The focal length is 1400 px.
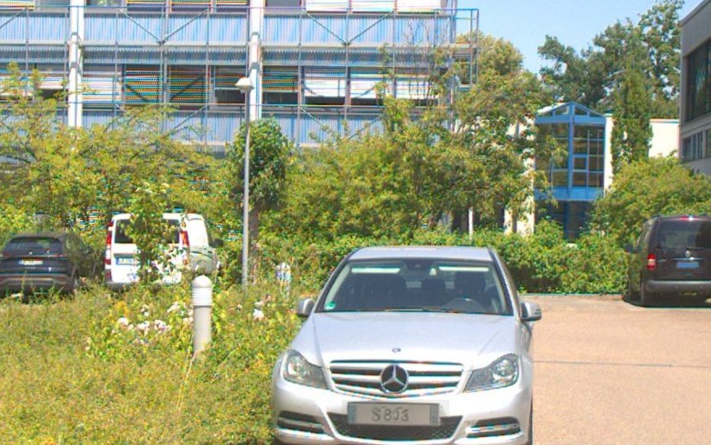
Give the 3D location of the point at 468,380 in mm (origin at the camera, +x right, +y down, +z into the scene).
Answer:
(720, 967, 9048)

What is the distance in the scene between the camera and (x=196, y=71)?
52.3m

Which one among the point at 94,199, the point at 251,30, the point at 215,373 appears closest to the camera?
the point at 215,373

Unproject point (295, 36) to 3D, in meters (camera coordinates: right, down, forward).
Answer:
(-1.95, -5.81, 45.98)

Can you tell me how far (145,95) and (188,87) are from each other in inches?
237

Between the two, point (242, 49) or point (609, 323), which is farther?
point (242, 49)

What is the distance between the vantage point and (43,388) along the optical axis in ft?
30.9

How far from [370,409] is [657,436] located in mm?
3197

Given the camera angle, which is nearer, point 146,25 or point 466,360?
point 466,360

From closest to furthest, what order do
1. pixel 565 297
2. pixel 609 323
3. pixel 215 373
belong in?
pixel 215 373, pixel 609 323, pixel 565 297

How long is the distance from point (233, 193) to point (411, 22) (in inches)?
627

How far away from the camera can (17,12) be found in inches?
1844

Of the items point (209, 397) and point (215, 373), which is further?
point (215, 373)

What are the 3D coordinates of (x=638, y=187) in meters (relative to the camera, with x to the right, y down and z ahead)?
(8.26, -0.99, 41.25)

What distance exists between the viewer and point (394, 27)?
4566 centimetres

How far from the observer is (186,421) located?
8411 millimetres

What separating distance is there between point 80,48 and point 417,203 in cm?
1600

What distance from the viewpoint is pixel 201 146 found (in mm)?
40224

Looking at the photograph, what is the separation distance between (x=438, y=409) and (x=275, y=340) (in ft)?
9.36

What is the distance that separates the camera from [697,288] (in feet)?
96.4

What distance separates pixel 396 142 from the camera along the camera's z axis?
3525 centimetres

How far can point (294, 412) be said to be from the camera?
906cm

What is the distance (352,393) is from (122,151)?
1093 inches
